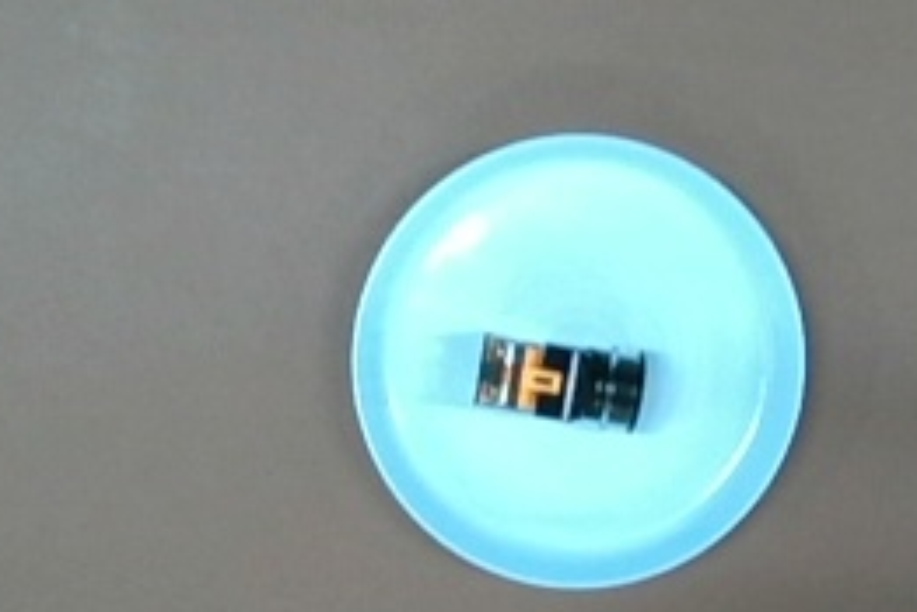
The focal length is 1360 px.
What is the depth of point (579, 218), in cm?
56.2
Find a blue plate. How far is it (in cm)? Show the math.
Pixel: (607, 246)
Endpoints: (355, 361), (803, 361)
Apparent size = 803 − 355 = 448 px
Physical size ≈ 18.6 cm
Distance from the camera = focal length × physical size / apparent size = 1360 × 18.6 / 448 = 56.5 cm
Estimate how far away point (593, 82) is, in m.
0.56
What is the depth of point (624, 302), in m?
0.57
